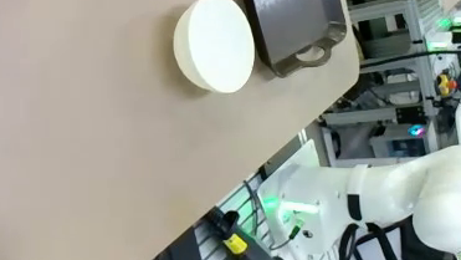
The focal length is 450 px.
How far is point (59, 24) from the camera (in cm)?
40.2
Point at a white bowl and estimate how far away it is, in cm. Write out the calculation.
Location: (213, 39)
Endpoints: (194, 4), (237, 90)
Size in pixels = sqrt((237 - 194)**2 + (90 - 4)**2) = 96 px
Physical size ~ 12.0 cm
Depth = focal length * physical size / size in pixels = 450 * 12.0 / 96 = 56.2 cm
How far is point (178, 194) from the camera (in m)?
0.559
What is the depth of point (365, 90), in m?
2.866
